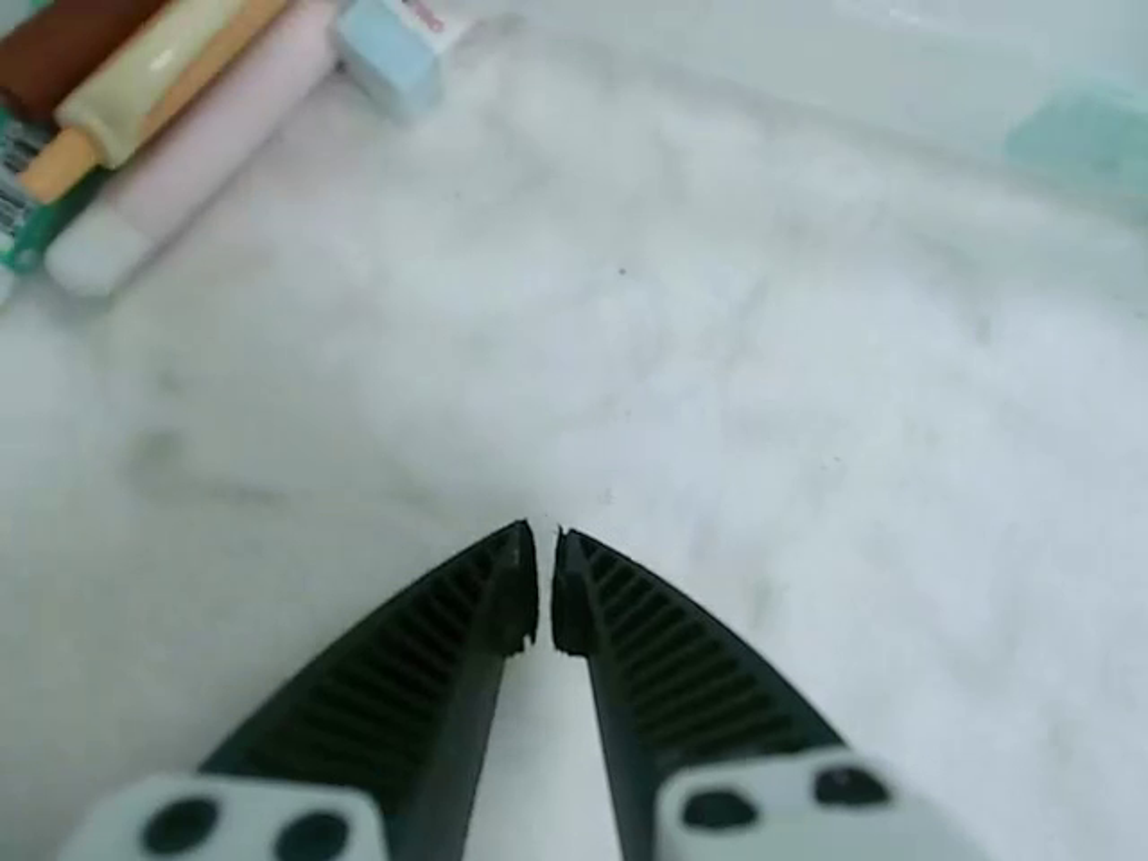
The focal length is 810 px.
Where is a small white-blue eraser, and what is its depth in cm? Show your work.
Location: (391, 45)
Edge pixels: (336, 31), (440, 71)
Apparent size = √((440 - 336)² + (71 - 31)²) = 111 px
Physical size ≈ 1.7 cm
Distance = focal length · physical size / apparent size = 810 · 1.7 / 111 = 12.4 cm
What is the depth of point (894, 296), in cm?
14.3
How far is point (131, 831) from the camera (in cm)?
7.0
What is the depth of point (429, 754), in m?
0.085
